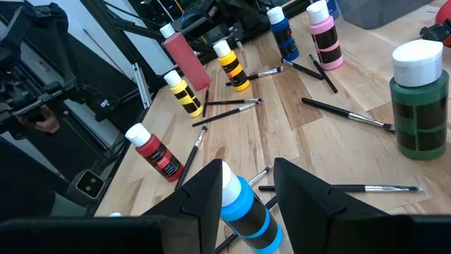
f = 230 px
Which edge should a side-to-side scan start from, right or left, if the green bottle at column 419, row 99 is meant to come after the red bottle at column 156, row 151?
Left
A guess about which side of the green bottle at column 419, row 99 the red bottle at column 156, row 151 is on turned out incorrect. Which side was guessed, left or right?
Right
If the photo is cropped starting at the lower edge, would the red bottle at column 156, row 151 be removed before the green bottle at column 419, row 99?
Yes
